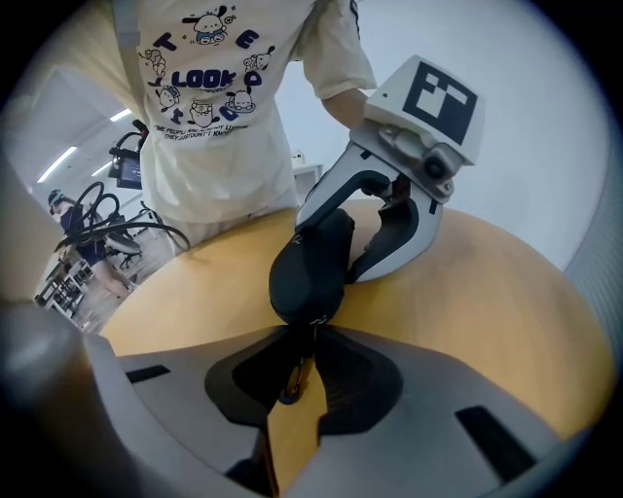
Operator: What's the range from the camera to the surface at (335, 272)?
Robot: About 12 centimeters.
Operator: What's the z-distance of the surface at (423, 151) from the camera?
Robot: Around 9 centimeters.
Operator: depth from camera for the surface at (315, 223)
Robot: About 14 centimeters from the camera.
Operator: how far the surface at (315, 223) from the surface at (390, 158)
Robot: Around 9 centimeters.
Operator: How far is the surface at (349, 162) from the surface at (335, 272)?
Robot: They're about 10 centimeters apart.
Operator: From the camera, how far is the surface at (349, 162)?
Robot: It's about 12 centimeters away.
